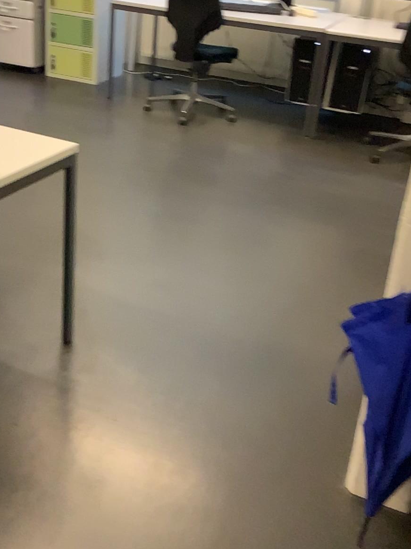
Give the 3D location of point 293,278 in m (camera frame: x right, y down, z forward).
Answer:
(0.37, 0.01, 3.24)

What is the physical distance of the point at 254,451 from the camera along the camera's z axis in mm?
2254

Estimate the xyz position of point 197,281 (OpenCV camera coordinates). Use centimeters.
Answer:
(-3, 3, 315)

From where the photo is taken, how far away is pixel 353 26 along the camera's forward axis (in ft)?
15.7

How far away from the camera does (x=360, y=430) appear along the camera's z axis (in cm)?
190

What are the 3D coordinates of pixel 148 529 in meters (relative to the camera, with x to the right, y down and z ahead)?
(-0.15, 0.64, 1.95)

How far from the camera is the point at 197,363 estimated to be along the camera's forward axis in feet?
8.64

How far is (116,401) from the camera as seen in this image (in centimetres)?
240

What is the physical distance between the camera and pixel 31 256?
3.20m

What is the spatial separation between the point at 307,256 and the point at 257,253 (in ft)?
0.73

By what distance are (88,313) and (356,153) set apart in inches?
103

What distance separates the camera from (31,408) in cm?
232

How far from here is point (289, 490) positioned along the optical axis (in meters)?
2.13

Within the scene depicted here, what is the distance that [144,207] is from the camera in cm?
380
